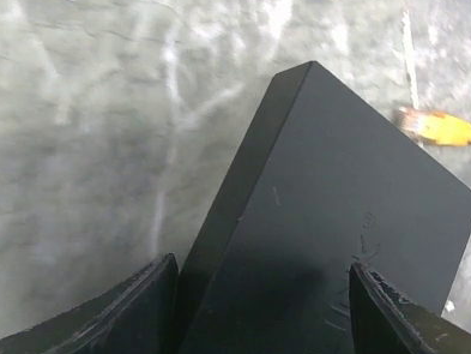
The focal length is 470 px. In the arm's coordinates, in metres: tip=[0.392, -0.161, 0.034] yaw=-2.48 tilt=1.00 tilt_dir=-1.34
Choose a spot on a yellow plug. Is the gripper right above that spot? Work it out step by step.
Yellow plug: pixel (440, 129)
Where the gripper would land: (263, 272)
Gap right in the picture ≈ 0.096 m
Gap up in the picture ≈ 0.057 m
Picture right, in the arm's axes = (cos(yaw), sin(yaw)) = (cos(-2.48), sin(-2.48)) = (-0.789, -0.614)
Picture up, in the arm's axes = (-sin(yaw), cos(yaw)) = (0.614, -0.789)
Move = gap right × picture right + gap up × picture up = 0.096 × (-0.789, -0.614) + 0.057 × (0.614, -0.789) = (-0.041, -0.104) m
Goal = tip + move = (0.392, -0.161) + (-0.041, -0.104) = (0.351, -0.265) m
Distance to move = √((-0.041)² + (-0.104)²) = 0.112 m
Lined up (within 0.02 m)? 0.112 ≥ 0.02, so no
